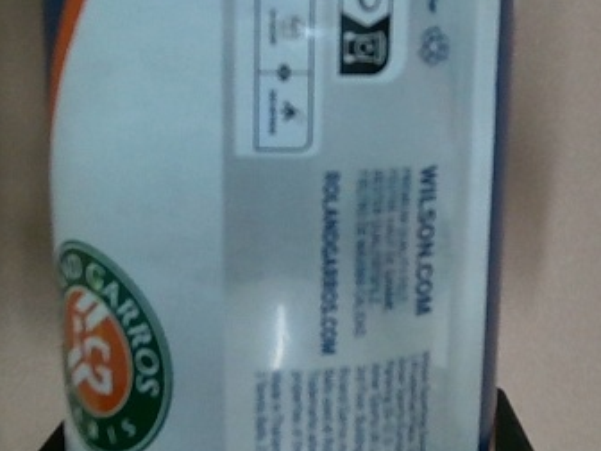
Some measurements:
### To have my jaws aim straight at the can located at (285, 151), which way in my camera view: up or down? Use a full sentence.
As shown by the wrist cam, the gripper reaches the can located at (285, 151) in aim by moving up.

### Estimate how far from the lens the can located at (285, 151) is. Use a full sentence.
In this image, the depth of the can located at (285, 151) is roughly 8.6 centimetres.

